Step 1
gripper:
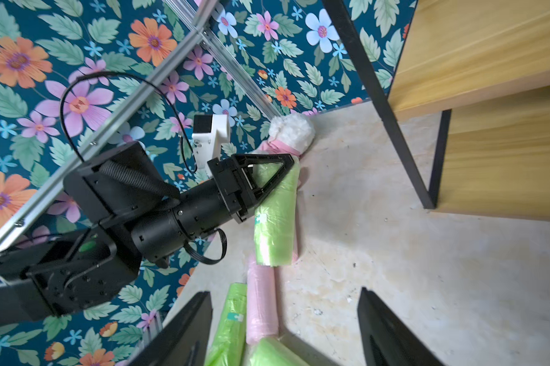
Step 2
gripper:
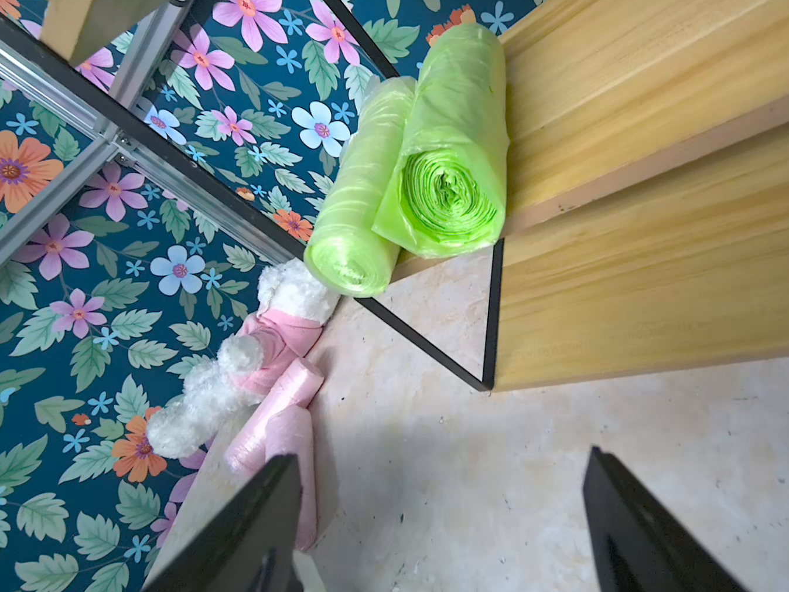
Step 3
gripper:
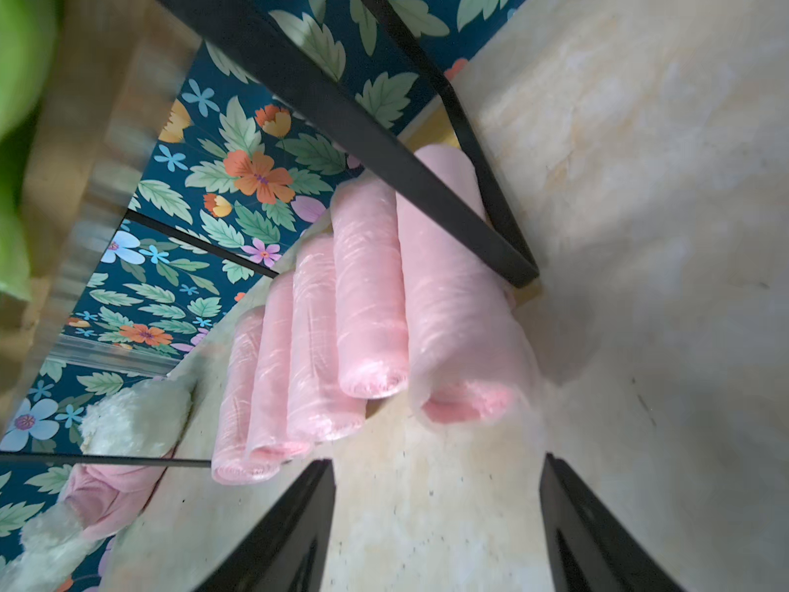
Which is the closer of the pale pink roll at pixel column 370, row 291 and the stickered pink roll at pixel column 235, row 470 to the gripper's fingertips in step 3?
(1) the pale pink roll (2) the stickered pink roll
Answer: 1
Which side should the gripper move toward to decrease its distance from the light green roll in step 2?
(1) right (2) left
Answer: 2
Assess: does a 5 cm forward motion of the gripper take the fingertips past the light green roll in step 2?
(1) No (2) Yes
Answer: 1
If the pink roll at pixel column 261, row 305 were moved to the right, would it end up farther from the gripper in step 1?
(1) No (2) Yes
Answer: 1
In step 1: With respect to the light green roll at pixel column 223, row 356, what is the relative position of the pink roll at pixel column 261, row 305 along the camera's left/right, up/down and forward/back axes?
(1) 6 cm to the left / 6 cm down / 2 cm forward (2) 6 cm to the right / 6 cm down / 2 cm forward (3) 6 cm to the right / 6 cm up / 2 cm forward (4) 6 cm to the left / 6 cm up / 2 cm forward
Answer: 3
